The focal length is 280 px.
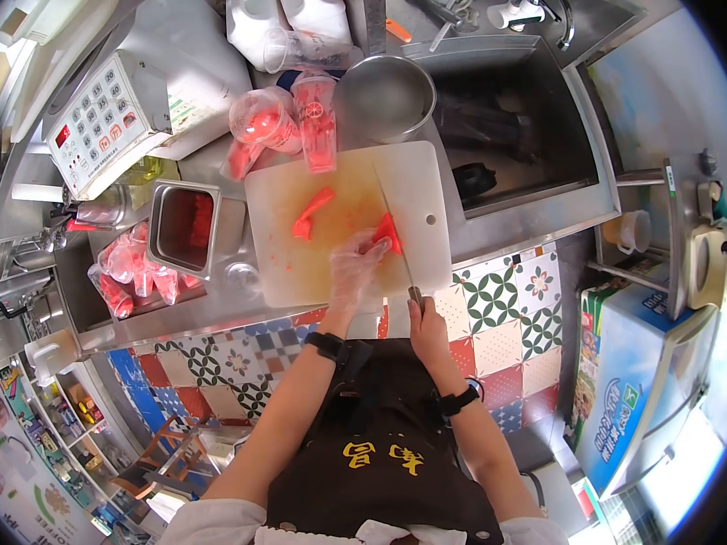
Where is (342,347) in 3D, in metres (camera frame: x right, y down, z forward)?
(-0.031, 0.113, 0.412)

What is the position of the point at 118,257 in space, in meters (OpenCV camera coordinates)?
(-0.549, -0.028, 0.446)

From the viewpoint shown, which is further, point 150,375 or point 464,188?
point 150,375

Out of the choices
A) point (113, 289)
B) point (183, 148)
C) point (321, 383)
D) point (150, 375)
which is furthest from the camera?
point (150, 375)

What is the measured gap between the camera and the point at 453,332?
1.460 m

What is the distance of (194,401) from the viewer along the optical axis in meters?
1.835

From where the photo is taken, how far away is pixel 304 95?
0.414 m

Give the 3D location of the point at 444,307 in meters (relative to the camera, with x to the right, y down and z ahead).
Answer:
(0.424, 0.183, 1.413)

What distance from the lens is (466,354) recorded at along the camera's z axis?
4.893ft

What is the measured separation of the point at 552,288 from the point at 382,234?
141.8cm

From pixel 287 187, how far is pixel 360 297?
26.1cm

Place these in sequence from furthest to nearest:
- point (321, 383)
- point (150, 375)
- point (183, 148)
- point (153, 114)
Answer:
1. point (150, 375)
2. point (183, 148)
3. point (321, 383)
4. point (153, 114)

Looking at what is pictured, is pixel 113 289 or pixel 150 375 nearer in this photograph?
pixel 113 289

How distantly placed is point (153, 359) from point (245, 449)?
2311 millimetres

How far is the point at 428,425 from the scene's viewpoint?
0.426 meters

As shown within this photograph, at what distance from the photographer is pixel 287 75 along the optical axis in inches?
18.22

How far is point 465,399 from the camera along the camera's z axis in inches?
15.61

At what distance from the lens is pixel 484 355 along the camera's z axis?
58.21 inches

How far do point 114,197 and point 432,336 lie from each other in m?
0.918

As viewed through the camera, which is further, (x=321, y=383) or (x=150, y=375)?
(x=150, y=375)

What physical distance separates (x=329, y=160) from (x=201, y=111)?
0.251m

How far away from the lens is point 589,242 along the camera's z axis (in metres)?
1.267

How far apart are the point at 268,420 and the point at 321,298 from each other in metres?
0.290
